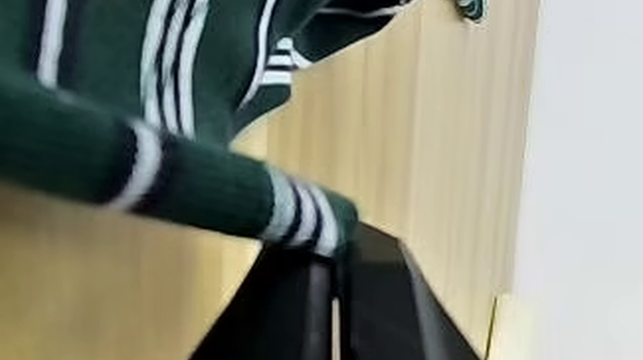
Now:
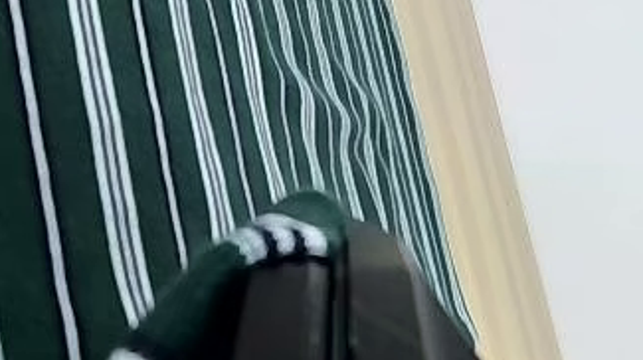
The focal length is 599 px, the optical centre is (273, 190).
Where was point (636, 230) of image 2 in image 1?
out of view
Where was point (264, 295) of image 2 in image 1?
on the gripper
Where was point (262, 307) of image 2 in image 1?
on the gripper
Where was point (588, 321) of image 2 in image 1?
[571, 94]
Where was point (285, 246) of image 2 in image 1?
on the gripper
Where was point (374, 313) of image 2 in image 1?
on the gripper
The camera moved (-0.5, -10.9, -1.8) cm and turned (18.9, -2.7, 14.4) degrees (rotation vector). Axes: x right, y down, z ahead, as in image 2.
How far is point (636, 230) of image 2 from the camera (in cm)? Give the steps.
Same point in image 1: out of view, so can't triangulate
Estimated depth: about 60.4 cm
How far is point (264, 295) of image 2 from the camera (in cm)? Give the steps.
Same point in image 1: it moves with the camera, so can't triangulate
Estimated depth: about 6.9 cm
